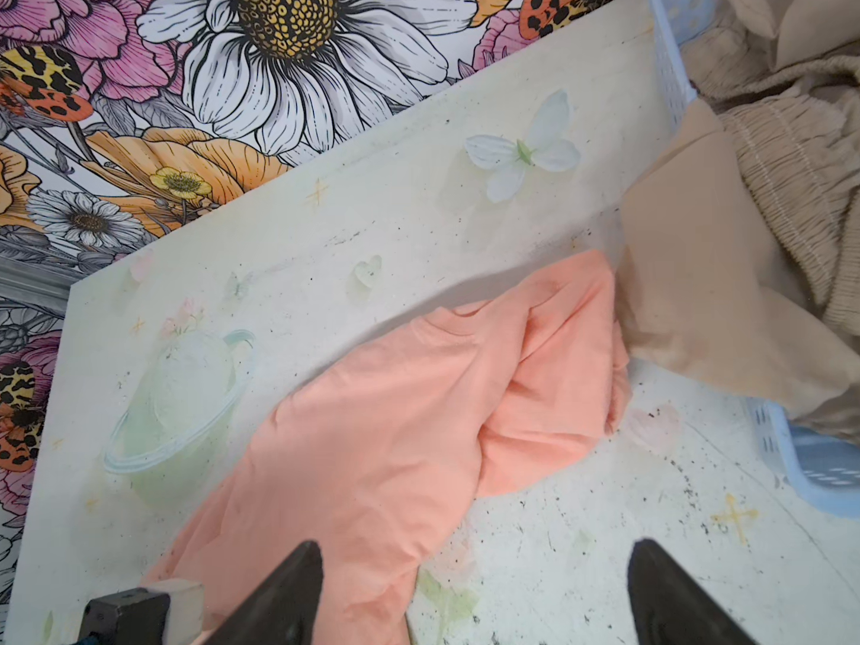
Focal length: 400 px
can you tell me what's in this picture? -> a worn, pale tabletop with faded prints on it holds some crumpled fabric and a blue basket of clothes, with a colorful floral pattern behind it.
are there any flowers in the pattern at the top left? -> yes, there are several
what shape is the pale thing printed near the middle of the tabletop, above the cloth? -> it's a small heart shape.
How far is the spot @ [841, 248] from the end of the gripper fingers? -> 25.9 cm
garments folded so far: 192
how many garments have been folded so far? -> 192 garments have been folded so far.
